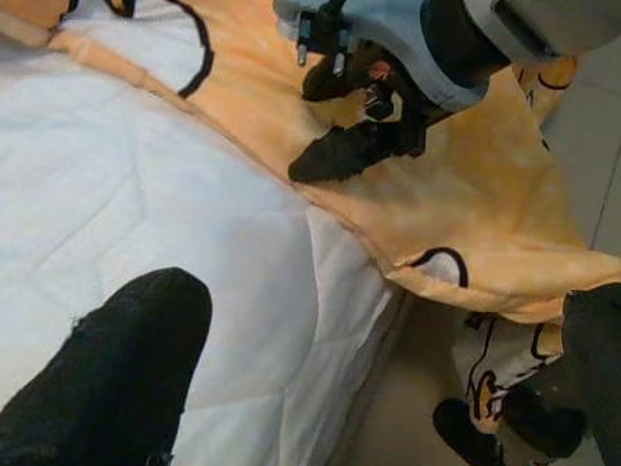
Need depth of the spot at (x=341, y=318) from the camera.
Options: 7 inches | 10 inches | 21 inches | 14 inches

14 inches

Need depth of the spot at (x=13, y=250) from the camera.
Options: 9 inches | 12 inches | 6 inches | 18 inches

12 inches

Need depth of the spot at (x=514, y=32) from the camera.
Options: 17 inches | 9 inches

9 inches

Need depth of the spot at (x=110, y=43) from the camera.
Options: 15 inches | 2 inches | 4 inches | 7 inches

15 inches

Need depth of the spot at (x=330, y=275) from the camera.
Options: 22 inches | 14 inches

14 inches

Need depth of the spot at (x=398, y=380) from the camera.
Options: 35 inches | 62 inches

35 inches

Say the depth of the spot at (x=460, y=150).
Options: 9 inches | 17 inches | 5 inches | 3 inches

17 inches

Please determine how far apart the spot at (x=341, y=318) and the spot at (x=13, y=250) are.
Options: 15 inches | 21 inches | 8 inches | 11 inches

8 inches

